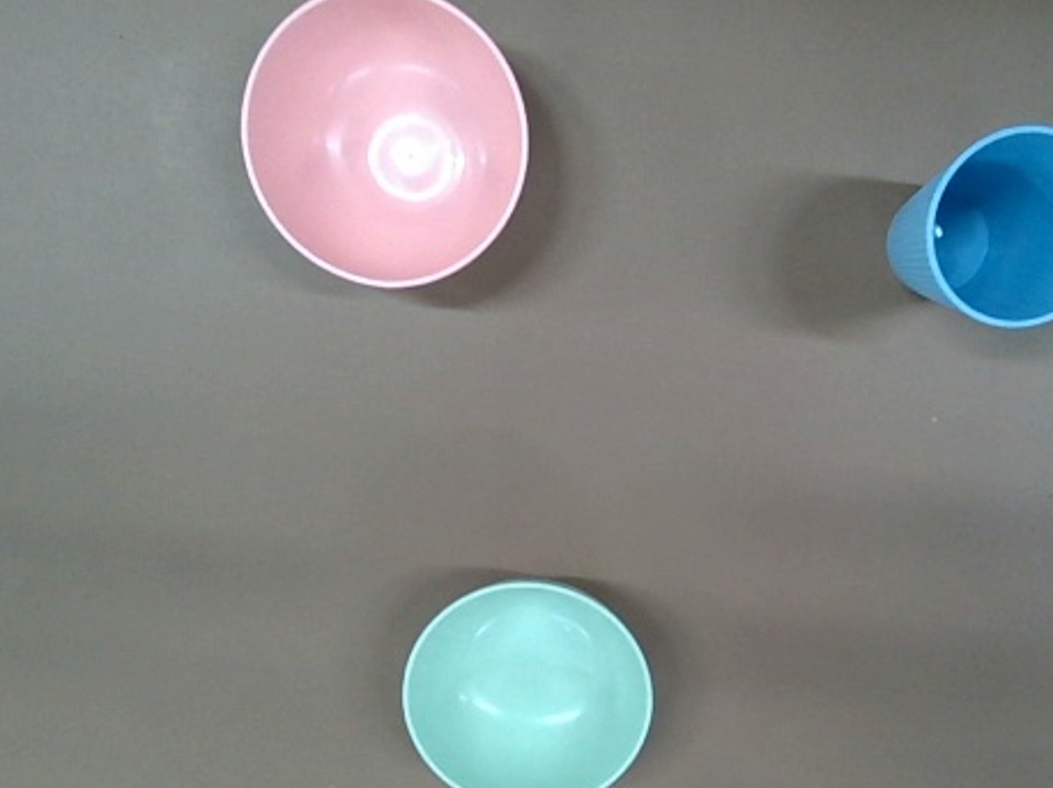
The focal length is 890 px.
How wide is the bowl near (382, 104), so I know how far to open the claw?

Looks like 5.3 inches.

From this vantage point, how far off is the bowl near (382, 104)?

Estimated at 17.7 inches.

